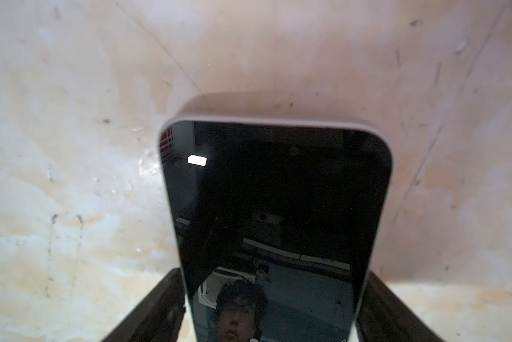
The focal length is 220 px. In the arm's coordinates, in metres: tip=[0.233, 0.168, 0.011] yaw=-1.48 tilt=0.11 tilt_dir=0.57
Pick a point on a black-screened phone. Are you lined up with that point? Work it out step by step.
Black-screened phone: at (273, 204)
Going straight down, the gripper lands at: (265, 284)
Gap right in the picture: about 0.003 m
Gap up in the picture: about 0.039 m
Picture right, in the arm's axes = (cos(yaw), sin(yaw)) = (cos(-1.48), sin(-1.48)) = (0.091, -0.996)
Picture up, in the arm's axes = (-sin(yaw), cos(yaw)) = (0.996, 0.091)
Move = gap right * picture right + gap up * picture up = 0.003 * (0.091, -0.996) + 0.039 * (0.996, 0.091) = (0.039, 0.001) m
New position = tip + move = (0.233, 0.168) + (0.039, 0.001) = (0.272, 0.169) m
Length of the move = sqrt(0.039^2 + 0.001^2) = 0.039 m
Lined up (within 0.02 m)? 0.039 >= 0.02, so no
